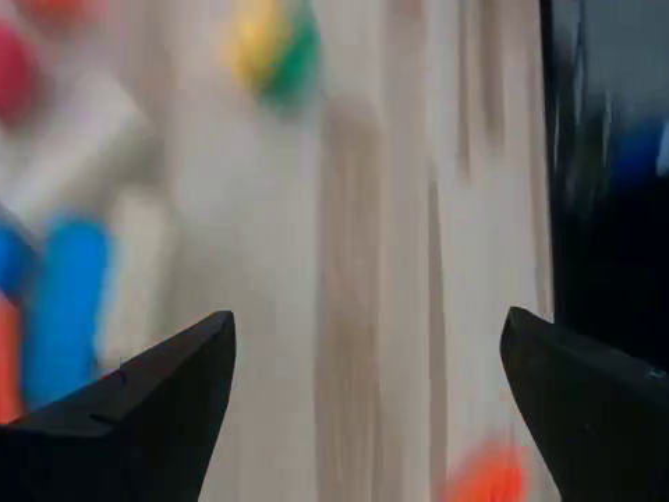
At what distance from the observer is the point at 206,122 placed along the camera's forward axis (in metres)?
0.25

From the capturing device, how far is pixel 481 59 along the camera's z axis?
1.264 ft

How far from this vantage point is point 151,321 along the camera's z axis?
0.21 metres

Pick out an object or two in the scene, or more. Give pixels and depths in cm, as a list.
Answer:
- table (361, 391): 28.3 cm

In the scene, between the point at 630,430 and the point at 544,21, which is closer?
the point at 630,430

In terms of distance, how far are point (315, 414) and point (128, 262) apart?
0.449ft

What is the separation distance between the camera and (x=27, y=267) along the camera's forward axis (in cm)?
18.0

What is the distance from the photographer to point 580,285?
41.4 cm

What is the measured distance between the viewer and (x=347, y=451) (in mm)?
273

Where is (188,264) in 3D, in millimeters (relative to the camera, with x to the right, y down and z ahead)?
(-77, 7, 236)

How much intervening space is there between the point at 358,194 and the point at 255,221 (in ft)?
0.25

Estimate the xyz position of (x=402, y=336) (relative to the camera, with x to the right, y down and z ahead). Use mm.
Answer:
(45, 58, 305)

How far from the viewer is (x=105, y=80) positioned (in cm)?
22.4

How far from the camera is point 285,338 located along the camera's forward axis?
0.853 ft

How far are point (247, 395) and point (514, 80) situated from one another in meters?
0.35

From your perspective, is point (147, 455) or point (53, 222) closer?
point (147, 455)

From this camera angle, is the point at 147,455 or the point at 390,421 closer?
the point at 147,455
